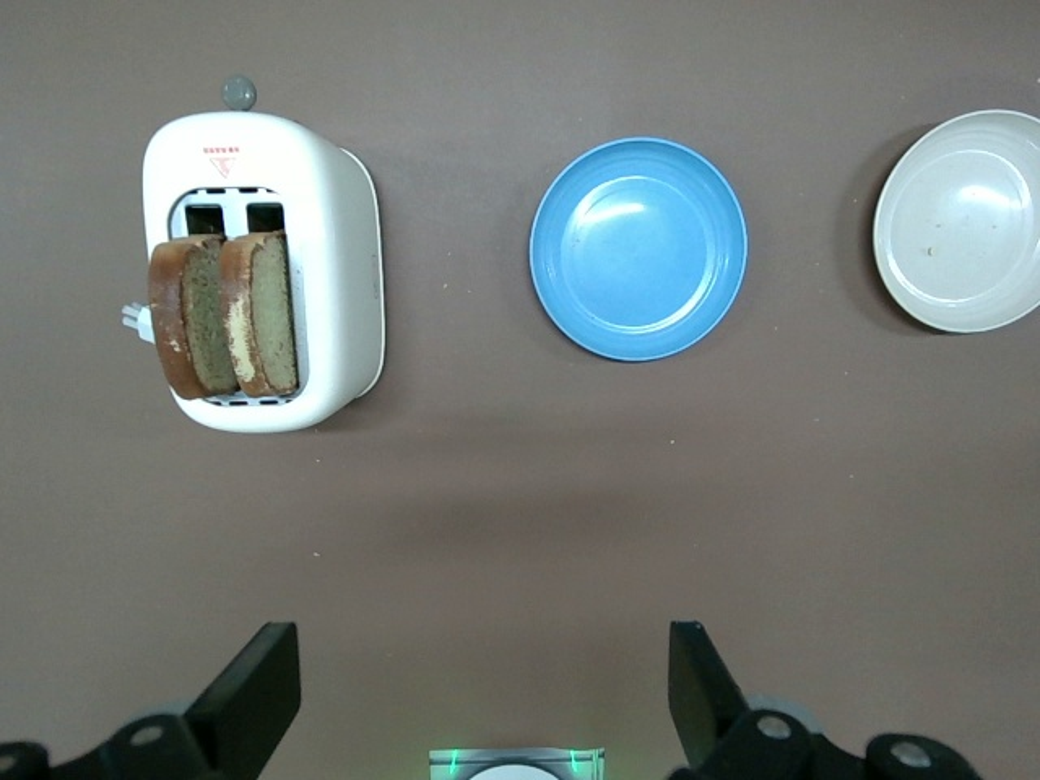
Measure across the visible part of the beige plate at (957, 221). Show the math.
Real size ≈ 19.6 cm
Edges: (955, 117), (955, 332)
Apparent size = 332 - 117 = 215 px
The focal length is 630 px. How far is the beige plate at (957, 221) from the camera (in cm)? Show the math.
Distance from the camera = focal length * real size / apparent size = 630 * 19.6 / 215 = 57.4 cm
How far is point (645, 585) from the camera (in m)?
0.66
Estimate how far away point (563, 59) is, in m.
0.56
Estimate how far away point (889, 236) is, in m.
0.58
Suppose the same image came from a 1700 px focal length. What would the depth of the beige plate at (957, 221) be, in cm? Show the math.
Distance from the camera = focal length * real size / apparent size = 1700 * 19.6 / 215 = 155.0 cm
